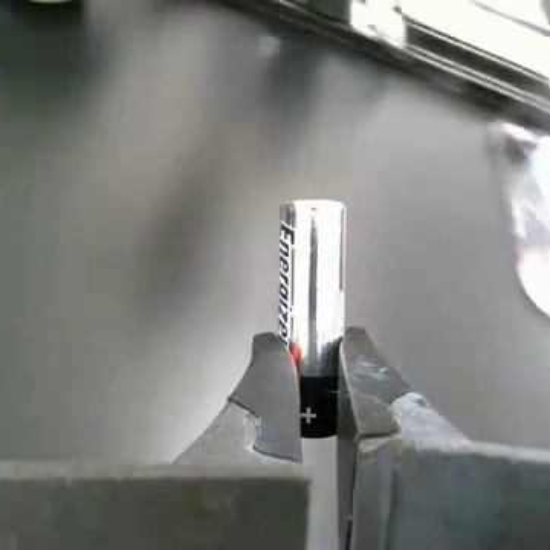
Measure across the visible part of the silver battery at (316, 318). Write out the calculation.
Physical span ≈ 1.4 cm
Edge pixels: (278, 318), (344, 319)
Apparent span = √((344 − 278)² + (319 − 318)²) = 66 px
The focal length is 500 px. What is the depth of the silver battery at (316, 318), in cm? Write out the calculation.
Distance from the camera = focal length × physical span ÷ apparent span = 500 × 1.4 ÷ 66 = 10.6 cm
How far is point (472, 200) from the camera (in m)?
0.458
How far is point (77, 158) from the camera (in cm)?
34.8
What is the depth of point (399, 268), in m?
0.388
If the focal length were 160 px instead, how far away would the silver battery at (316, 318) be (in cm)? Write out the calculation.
Distance from the camera = focal length × physical span ÷ apparent span = 160 × 1.4 ÷ 66 = 3.4 cm
